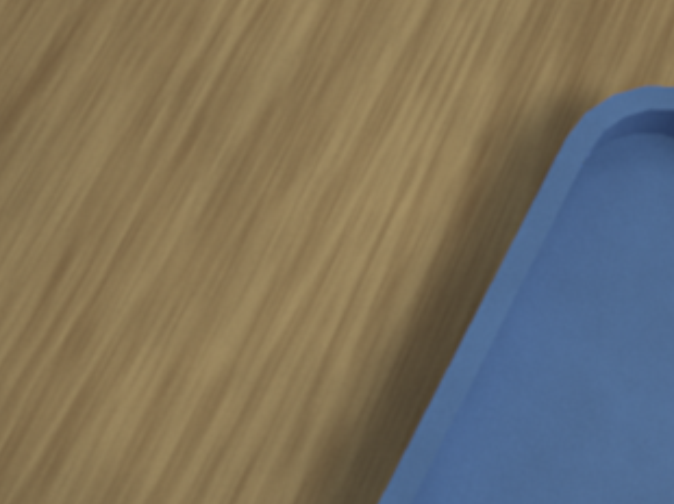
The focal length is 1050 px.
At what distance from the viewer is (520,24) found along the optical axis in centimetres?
30.4

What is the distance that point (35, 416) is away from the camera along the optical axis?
27.1 centimetres

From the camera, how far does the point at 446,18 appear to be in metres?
0.30

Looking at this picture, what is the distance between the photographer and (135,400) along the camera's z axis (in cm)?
27.2

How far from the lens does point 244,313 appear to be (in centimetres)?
27.9

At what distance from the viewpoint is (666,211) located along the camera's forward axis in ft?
0.93

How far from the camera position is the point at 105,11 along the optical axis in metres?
0.31

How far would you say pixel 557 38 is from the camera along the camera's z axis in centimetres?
30.3

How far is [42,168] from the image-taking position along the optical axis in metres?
0.29
